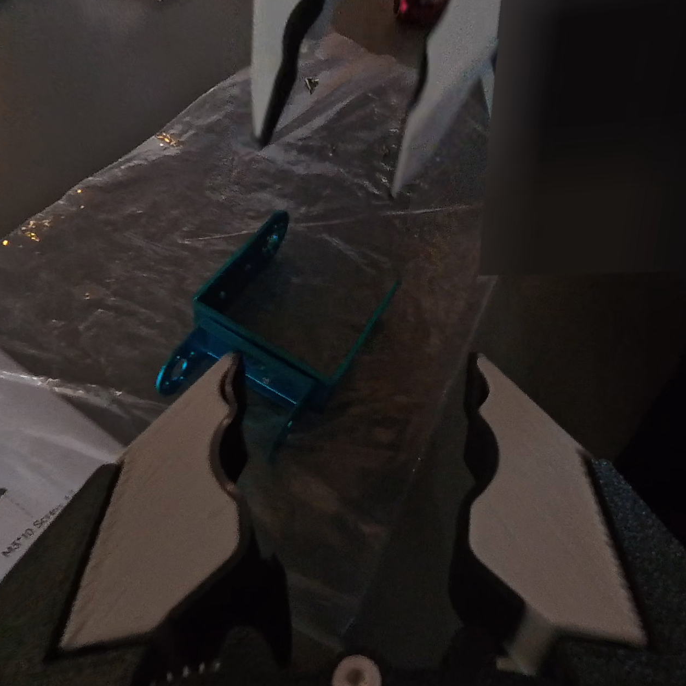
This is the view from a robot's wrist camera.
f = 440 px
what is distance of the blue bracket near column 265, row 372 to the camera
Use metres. 0.155m
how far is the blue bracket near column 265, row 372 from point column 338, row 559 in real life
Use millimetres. 68mm
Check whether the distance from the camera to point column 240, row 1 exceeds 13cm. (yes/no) yes
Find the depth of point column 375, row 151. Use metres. 0.259m
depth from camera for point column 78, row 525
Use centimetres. 7.4cm
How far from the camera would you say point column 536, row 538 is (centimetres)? 6.8cm
